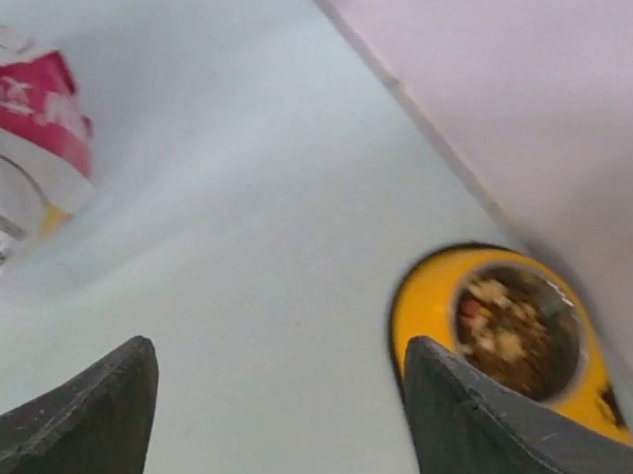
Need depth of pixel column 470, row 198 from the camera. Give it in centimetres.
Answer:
The depth is 67.5cm.
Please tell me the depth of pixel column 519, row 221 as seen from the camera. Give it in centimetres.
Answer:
Roughly 67.3cm.
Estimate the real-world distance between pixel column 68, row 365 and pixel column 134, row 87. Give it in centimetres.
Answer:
Estimated: 28.4cm.
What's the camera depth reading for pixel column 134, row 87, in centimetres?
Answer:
Close to 61.5cm.
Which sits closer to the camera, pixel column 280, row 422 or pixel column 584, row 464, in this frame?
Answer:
Pixel column 584, row 464 is in front.
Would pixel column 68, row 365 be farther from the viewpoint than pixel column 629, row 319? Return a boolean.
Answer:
False
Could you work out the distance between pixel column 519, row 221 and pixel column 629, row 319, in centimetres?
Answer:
I get 14.4cm.
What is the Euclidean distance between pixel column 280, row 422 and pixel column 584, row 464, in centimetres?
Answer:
The distance is about 46.2cm.
